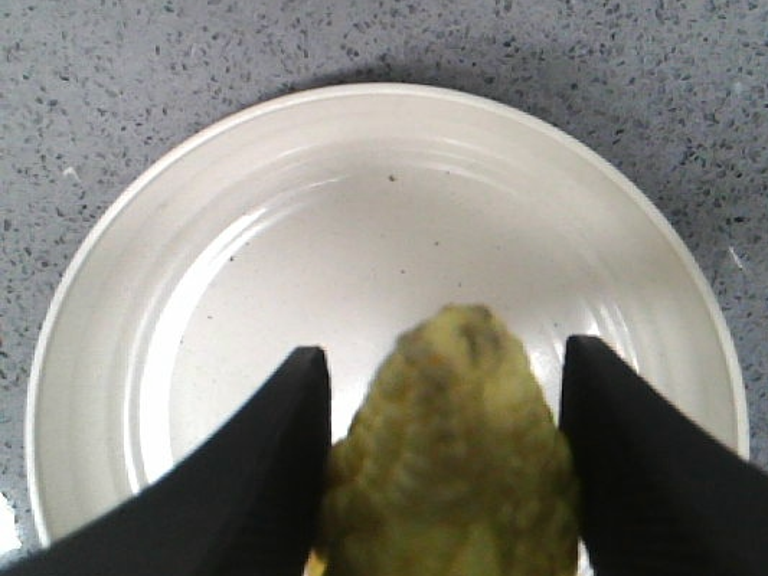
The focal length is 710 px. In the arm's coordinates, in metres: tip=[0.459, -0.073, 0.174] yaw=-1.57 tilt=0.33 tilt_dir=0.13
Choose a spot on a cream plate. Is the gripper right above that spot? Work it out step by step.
Cream plate: at (322, 218)
Going straight down, the gripper lands at: (446, 388)
Error right in the picture ≈ -0.042 m
Error up in the picture ≈ 0.021 m
Picture right, in the arm's axes = (cos(yaw), sin(yaw)) = (cos(-1.57), sin(-1.57)) = (0.001, -1.000)
Picture up, in the arm's axes = (-sin(yaw), cos(yaw)) = (1.000, 0.001)
Move = error right × picture right + error up × picture up = -0.042 × (0.001, -1.000) + 0.021 × (1.000, 0.001) = (0.021, 0.042) m
Goal = tip + move = (0.459, -0.073) + (0.021, 0.042) = (0.480, -0.031) m
Distance to move = √(0.021² + 0.042²) = 0.047 m
Lined up (within 0.02 m)? 0.047 ≥ 0.02, so no
